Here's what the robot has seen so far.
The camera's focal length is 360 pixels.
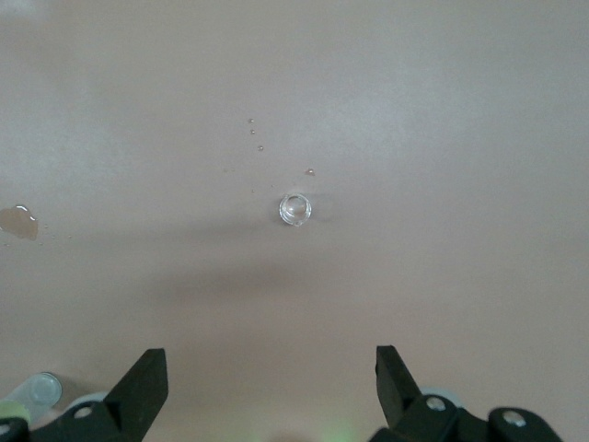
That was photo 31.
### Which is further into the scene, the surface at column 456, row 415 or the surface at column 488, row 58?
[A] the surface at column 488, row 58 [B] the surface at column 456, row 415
[A]

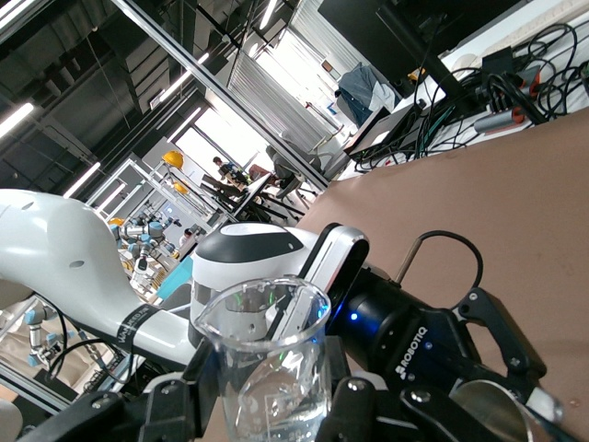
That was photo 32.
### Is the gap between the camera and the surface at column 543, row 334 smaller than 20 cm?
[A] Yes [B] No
[B]

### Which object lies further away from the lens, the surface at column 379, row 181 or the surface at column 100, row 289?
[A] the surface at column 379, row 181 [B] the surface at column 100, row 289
[A]

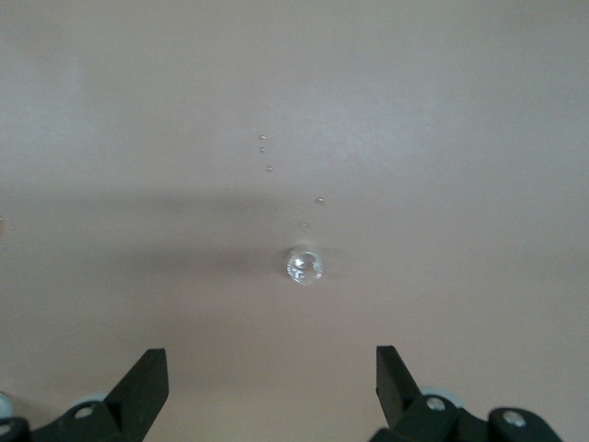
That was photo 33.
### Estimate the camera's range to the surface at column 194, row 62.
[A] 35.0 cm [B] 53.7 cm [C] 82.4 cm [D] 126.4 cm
[B]

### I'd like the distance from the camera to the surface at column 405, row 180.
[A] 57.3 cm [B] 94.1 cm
[A]

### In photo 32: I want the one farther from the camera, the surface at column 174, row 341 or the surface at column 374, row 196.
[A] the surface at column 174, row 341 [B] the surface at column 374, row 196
[B]

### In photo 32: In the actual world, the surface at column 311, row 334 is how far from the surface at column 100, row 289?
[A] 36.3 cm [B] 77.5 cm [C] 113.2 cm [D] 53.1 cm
[A]

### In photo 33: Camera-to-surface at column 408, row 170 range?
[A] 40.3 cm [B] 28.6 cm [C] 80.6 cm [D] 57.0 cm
[D]

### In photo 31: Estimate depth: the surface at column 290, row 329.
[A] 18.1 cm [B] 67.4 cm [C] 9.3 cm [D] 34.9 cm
[B]

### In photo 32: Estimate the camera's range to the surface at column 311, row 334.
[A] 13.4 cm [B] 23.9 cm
[A]

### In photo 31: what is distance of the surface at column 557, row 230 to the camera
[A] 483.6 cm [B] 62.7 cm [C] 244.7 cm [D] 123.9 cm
[B]

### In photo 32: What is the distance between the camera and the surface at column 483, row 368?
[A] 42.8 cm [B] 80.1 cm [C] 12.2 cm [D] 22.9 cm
[D]

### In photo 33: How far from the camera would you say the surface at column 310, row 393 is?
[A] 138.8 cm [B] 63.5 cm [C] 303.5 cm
[B]

